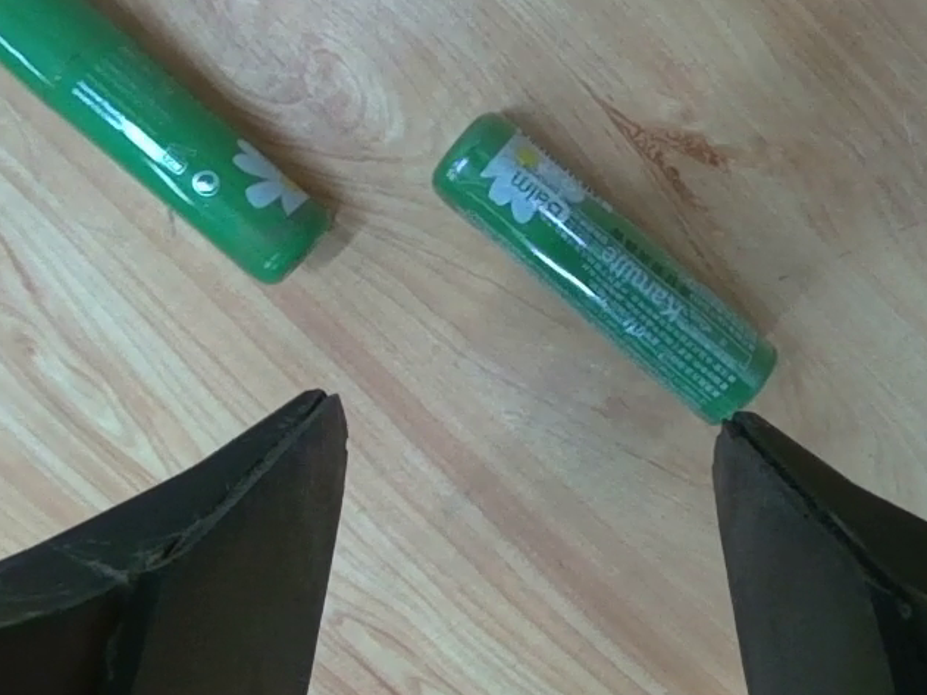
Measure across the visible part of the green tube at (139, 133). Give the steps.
Real span ≈ 1.7 cm
Edges: (116, 162), (180, 87)
Apparent span = √((180 − 116)² + (162 − 87)²) = 99 px
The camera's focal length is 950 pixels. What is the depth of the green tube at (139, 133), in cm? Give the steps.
Distance from the camera = focal length × real span ÷ apparent span = 950 × 1.7 ÷ 99 = 16.3 cm
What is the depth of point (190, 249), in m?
0.191
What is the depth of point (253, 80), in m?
0.177
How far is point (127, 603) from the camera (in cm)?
7.3
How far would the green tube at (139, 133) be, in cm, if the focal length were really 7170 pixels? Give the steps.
Distance from the camera = focal length × real span ÷ apparent span = 7170 × 1.7 ÷ 99 = 123.1 cm
